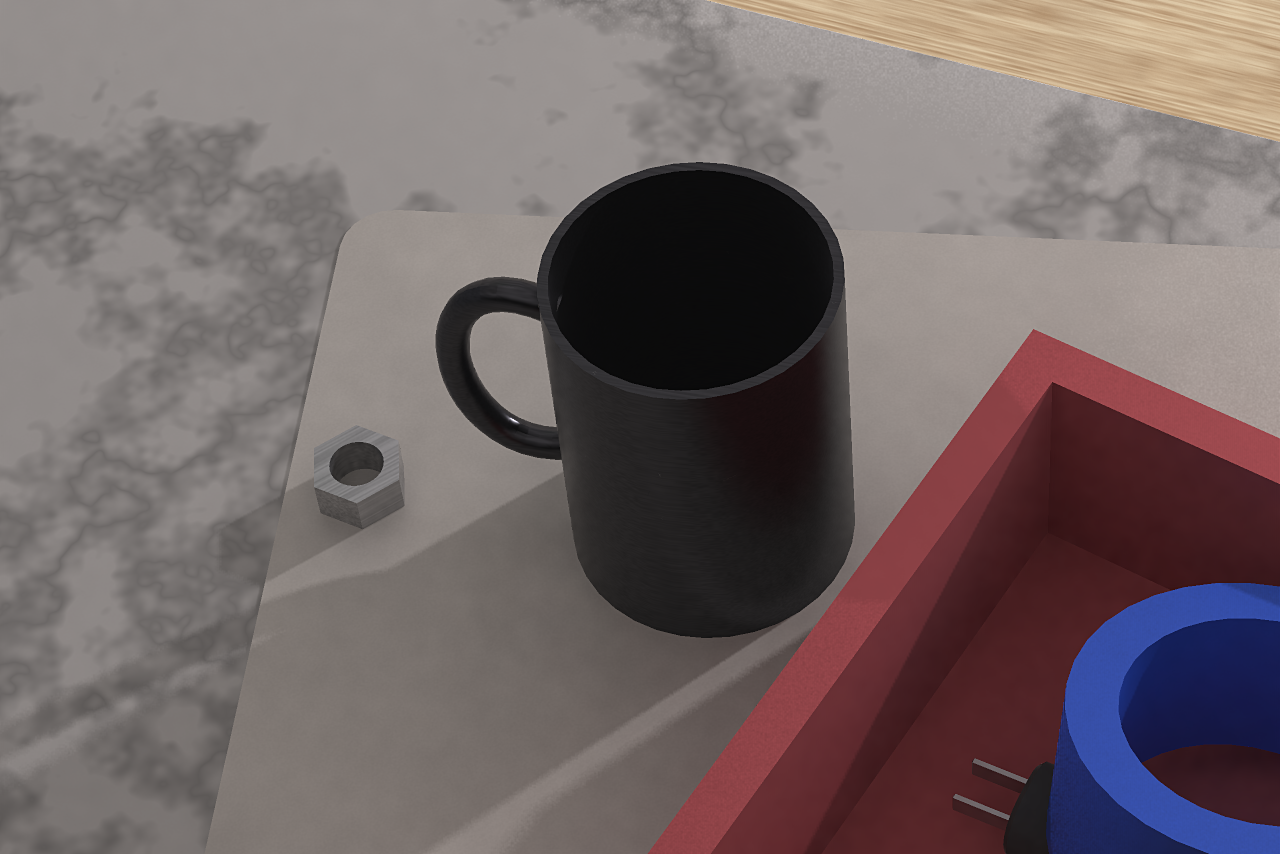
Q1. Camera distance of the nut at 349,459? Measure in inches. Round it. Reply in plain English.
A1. 42 inches.

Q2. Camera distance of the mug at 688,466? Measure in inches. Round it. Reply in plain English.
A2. 38 inches.

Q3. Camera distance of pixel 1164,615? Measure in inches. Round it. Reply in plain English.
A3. 37 inches.

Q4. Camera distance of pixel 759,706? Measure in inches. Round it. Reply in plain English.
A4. 37 inches.

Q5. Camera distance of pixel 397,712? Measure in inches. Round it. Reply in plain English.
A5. 41 inches.

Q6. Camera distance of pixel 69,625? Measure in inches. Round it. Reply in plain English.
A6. 42 inches.

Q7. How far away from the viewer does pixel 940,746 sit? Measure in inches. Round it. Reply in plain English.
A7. 40 inches, roughly.

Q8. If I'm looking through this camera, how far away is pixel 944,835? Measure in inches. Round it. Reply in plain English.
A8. Roughly 39 inches from the viewpoint.

